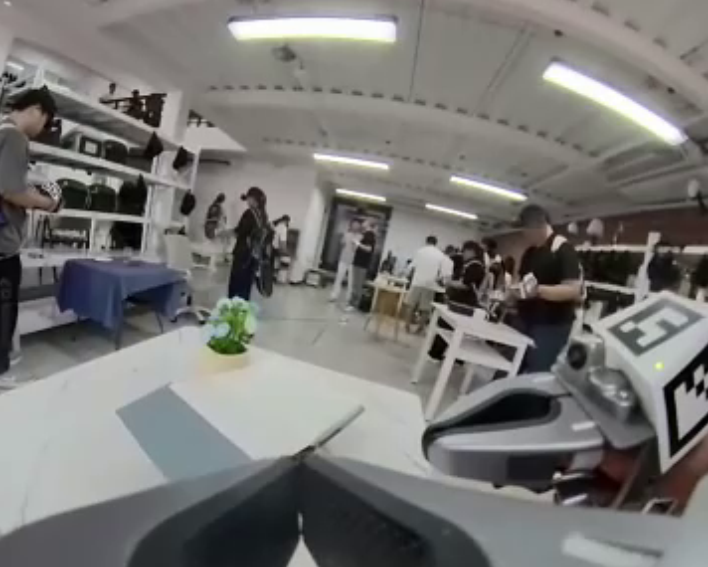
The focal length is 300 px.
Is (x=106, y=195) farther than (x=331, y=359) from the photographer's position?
No

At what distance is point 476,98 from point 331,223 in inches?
133.38

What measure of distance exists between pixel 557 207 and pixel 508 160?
163.4 cm

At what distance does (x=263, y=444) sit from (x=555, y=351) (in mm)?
2621

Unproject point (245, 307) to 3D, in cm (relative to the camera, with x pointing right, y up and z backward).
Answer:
(-21.8, -4.7, -57.7)

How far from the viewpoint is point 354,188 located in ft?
18.392

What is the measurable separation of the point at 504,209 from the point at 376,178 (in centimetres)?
245.3

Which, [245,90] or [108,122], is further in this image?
[245,90]

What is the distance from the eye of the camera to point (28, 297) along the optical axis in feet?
5.222

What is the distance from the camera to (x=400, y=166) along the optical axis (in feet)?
17.576

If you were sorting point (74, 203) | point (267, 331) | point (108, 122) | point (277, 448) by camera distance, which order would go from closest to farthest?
point (277, 448) < point (74, 203) < point (108, 122) < point (267, 331)

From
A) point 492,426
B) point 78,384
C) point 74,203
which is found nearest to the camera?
point 492,426

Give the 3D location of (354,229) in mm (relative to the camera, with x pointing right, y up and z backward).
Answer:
(31, 961, -5399)

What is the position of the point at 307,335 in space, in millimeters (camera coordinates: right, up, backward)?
(-537, -606, -3443)

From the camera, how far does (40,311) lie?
1.521m

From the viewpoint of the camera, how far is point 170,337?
2.277ft

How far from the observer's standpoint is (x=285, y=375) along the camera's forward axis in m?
0.499

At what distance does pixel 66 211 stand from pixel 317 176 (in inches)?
173.87

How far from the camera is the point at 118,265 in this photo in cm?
176.2

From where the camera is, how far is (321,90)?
11.076ft

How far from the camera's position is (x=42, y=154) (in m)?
1.294

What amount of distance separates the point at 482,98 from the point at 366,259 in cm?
317.5

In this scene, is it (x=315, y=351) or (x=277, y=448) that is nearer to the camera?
(x=277, y=448)
